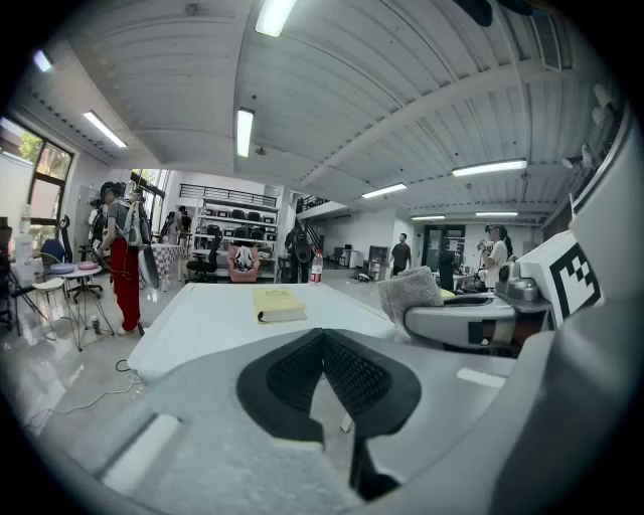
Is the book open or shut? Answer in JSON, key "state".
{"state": "shut"}

the depth at the surface at (388, 201)? Reply in plain English.
4.90 metres, roughly.

Say the depth of the cloth at (412, 292). Reply in plain English.
I'd estimate 0.14 metres.

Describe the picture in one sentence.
A wide fisheye view from a gripper shows a white table with a yellow book and a bottle on it, in a large white room with people, shelves and chairs in the background.

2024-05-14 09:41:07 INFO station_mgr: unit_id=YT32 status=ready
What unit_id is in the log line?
The unit_id in the log line is YT32.

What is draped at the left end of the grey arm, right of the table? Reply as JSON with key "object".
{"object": "grey cloth"}

